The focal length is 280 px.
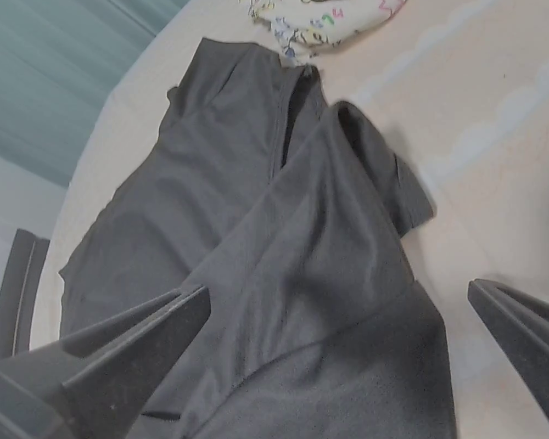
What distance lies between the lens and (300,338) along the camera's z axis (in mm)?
136

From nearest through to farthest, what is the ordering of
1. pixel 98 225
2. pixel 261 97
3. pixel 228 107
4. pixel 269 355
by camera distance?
pixel 269 355 → pixel 261 97 → pixel 228 107 → pixel 98 225

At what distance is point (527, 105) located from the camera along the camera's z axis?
3.56 inches

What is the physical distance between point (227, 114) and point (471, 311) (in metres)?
0.243

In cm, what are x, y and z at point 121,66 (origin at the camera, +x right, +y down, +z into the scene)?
(-97.3, -85.8, 148.6)

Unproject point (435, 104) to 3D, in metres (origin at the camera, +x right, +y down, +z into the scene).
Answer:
(0.085, -0.059, 0.126)

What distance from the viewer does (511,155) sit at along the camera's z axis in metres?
0.094

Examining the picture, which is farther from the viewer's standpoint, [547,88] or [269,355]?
[269,355]

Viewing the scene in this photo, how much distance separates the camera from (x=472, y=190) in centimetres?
10.5

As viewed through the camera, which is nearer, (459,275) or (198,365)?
(459,275)

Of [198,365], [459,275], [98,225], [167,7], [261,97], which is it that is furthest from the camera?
[167,7]

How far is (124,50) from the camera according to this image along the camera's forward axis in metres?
1.405

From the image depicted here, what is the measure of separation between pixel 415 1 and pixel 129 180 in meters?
0.403

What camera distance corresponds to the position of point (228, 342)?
0.167m

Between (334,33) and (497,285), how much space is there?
7.42 inches

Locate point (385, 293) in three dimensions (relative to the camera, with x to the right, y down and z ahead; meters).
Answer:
(0.045, 0.033, 0.115)

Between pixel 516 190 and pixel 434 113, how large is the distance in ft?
0.196

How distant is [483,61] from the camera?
4.29 inches

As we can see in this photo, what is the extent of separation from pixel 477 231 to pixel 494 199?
0.051 feet

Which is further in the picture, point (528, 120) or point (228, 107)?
point (228, 107)

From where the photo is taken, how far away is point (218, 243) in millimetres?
203

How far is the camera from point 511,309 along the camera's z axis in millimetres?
64

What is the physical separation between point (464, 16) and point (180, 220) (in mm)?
268
